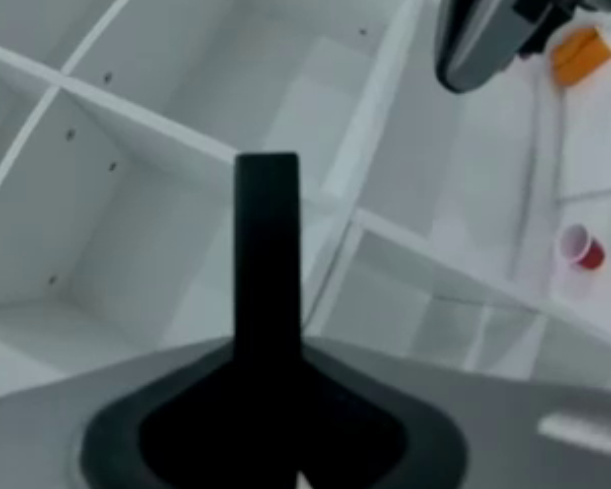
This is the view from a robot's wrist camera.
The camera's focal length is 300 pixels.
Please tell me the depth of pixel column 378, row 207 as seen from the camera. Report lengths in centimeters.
54.5 cm
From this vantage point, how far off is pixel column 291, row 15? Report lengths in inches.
20.0 in
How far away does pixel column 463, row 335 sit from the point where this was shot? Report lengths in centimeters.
41.7 cm
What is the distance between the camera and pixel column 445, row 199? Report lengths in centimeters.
57.1 cm
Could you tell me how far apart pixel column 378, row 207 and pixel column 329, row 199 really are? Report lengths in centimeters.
29.8 cm
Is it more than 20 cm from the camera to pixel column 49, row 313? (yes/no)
yes
